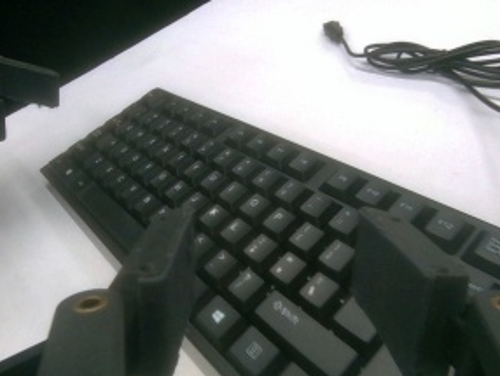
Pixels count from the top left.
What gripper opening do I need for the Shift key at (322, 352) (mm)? 14 millimeters
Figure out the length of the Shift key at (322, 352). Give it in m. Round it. It's about 0.04 meters long.
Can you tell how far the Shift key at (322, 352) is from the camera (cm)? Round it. Looks like 15 centimeters.
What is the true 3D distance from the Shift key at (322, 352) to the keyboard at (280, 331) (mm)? ~19 millimeters
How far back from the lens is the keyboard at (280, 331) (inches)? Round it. It's 6 inches away.
